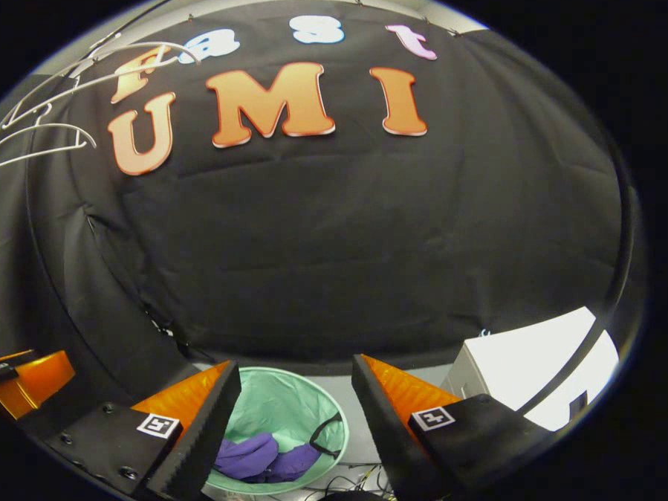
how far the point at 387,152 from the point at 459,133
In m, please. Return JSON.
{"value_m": 0.303}
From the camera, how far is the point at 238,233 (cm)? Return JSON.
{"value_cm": 72.0}
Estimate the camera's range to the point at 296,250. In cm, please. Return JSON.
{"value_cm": 75.9}
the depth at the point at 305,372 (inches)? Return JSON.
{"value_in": 39.8}
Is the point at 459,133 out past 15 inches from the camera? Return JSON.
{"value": true}
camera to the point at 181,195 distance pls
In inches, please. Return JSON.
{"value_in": 25.5}
